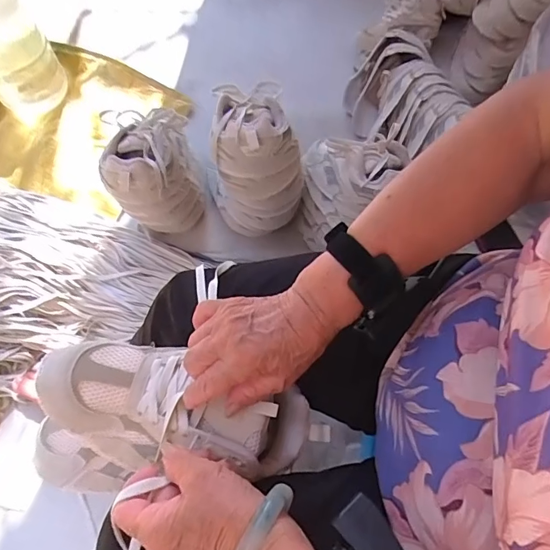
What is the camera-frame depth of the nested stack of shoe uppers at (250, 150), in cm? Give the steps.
Edge pixels: (258, 84), (269, 233)
Actual span across the line of sight ≈ 26.0 cm
Span in the image = √((269 − 258)² + (233 − 84)²) = 149 px
Focal length ≈ 440 px
Depth = focal length × actual span / span in the image = 440 × 26.0 / 149 = 76.8 cm
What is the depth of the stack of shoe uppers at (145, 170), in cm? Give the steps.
Edge pixels: (159, 108), (159, 232)
Actual span across the line of sight ≈ 22.2 cm
Span in the image = 232 − 108 = 124 px
Depth = focal length × actual span / span in the image = 440 × 22.2 / 124 = 78.8 cm
